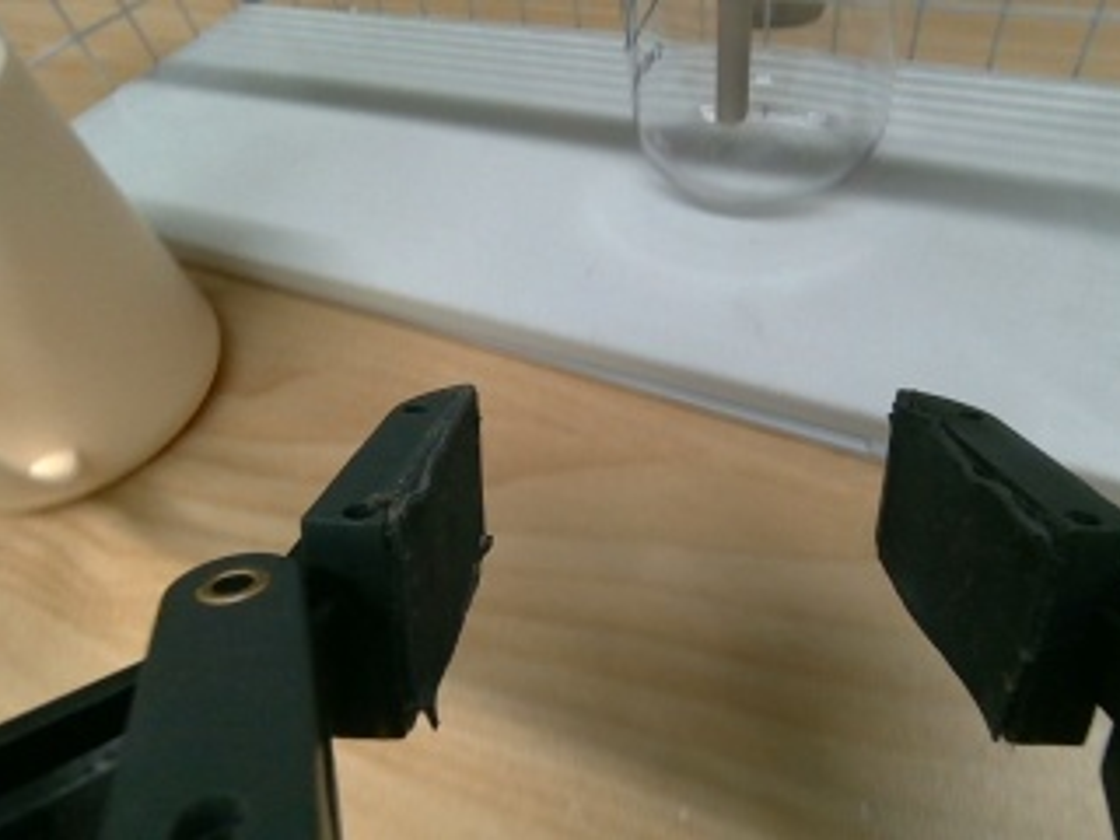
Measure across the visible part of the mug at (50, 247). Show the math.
Physical span: about 9.6 cm
Opposite edges: (50, 103), (50, 505)
Span in pixels = 505 - 103 = 402 px
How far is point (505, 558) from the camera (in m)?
0.174
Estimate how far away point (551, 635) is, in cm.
16.1
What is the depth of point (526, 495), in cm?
18.4
